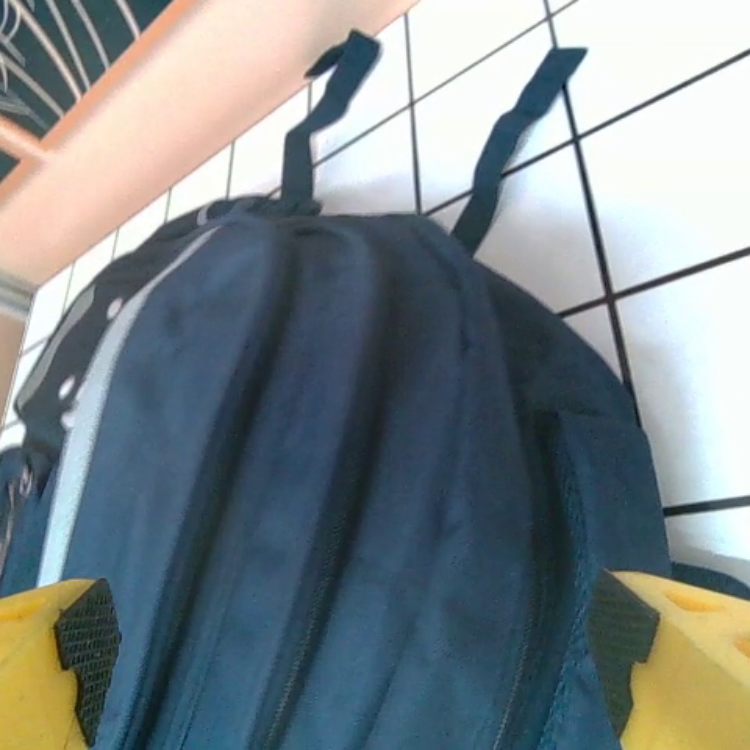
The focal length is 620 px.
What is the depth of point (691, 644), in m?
0.067
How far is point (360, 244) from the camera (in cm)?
23.1
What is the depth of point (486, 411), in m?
0.201
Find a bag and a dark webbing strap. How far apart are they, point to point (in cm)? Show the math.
Bag: pixel (353, 475), depth ≈ 19.0 cm
Dark webbing strap: pixel (353, 58), depth ≈ 47.8 cm
Offset in the image plane ≈ 28.1 cm
Depth offset = 47.8 - 19.0 = 28.8 cm
Total distance = √(offset in the image plane² + depth offset²) = √(28.1² + 28.8²) = 40.2 cm
